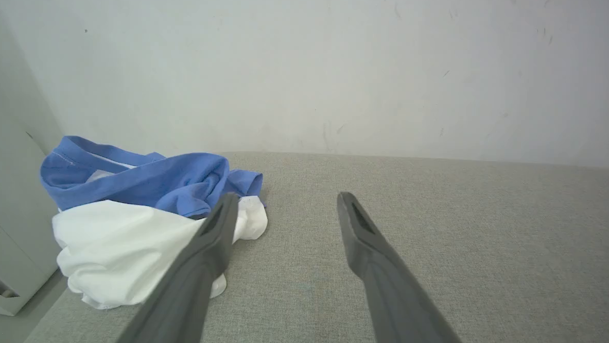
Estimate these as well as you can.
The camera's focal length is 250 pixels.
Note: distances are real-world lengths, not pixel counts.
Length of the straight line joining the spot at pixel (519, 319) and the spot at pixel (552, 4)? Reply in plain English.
Around 559 millimetres.
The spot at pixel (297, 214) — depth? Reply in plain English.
It's about 322 millimetres away.
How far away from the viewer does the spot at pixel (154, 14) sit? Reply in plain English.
Maybe 512 millimetres.
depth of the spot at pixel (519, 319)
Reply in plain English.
It's about 206 millimetres away.
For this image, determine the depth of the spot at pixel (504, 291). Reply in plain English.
The spot at pixel (504, 291) sits about 226 millimetres away.
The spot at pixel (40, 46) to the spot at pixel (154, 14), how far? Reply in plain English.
Roughly 321 millimetres.
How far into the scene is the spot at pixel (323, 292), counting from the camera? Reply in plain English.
It's 233 millimetres away.
